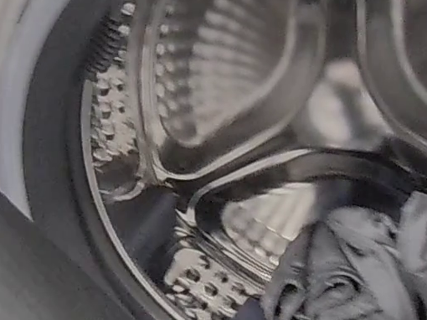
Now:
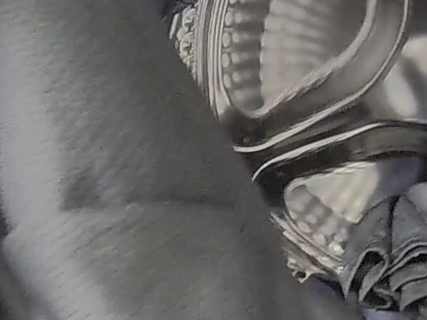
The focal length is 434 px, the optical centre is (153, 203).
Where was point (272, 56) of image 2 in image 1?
[207, 82]
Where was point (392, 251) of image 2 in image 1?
[308, 281]
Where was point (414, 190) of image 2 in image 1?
[334, 216]
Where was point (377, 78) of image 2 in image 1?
[300, 107]
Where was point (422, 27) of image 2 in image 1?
[343, 58]
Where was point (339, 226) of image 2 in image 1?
[277, 243]
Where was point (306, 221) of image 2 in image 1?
[247, 238]
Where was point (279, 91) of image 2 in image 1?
[211, 119]
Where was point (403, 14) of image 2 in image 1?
[319, 52]
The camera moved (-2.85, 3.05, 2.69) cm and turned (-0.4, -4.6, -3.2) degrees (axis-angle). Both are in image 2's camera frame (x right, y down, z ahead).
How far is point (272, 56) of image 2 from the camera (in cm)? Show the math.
In image 1: (207, 82)
Lens distortion: too large to triangulate
Depth ≈ 47.0 cm
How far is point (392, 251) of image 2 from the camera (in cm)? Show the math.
In image 1: (308, 281)
Lens distortion: too large to triangulate
Depth ≈ 29.3 cm
